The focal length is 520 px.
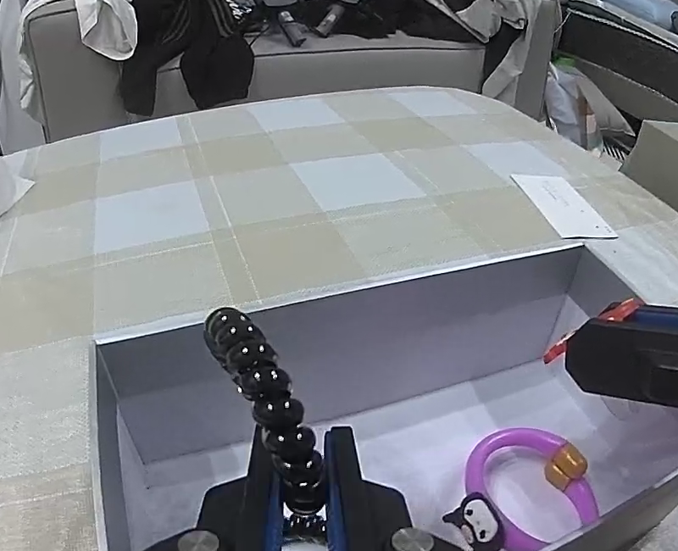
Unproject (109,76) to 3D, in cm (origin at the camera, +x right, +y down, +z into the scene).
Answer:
(-45.7, -41.5, 93.9)

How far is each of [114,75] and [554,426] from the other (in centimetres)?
103.7

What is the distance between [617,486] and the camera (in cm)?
17.2

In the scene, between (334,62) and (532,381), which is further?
(334,62)

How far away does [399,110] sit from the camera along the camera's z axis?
1.609ft

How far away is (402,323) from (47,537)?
0.486 ft

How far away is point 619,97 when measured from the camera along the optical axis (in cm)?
169.7

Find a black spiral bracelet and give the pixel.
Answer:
(265, 382)

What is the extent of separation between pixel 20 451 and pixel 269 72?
1.031 metres

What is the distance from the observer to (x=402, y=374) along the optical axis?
0.195 metres

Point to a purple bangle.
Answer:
(532, 492)

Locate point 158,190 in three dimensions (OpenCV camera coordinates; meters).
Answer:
(-0.125, -0.061, 0.349)

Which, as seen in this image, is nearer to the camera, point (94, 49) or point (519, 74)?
point (94, 49)

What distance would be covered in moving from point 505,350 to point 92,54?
1003mm

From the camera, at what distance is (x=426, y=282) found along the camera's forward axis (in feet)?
0.561

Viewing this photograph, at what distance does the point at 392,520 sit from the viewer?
0.085 m

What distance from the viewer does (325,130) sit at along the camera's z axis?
1.450ft

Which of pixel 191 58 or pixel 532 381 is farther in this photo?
pixel 191 58

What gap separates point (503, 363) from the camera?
21.6 cm
